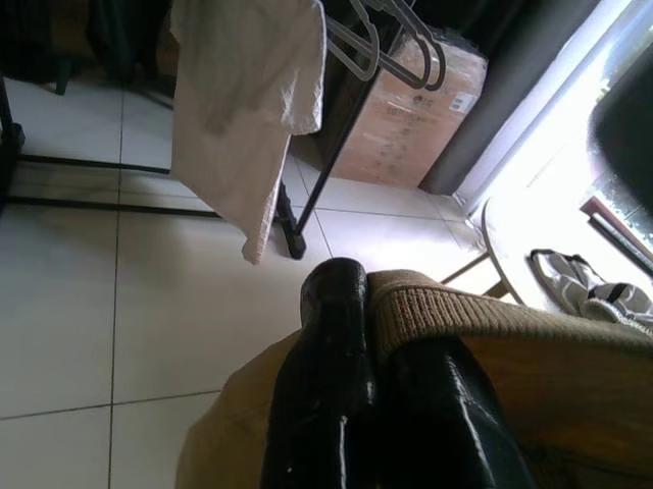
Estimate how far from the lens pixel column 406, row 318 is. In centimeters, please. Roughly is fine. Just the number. 7
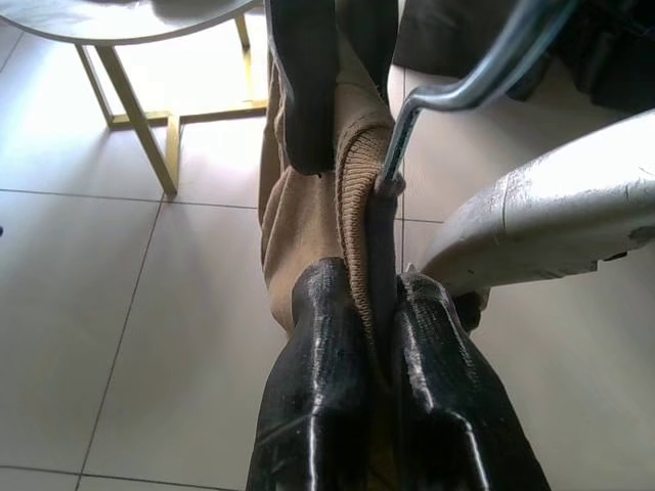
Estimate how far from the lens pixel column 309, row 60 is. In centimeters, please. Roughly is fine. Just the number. 11
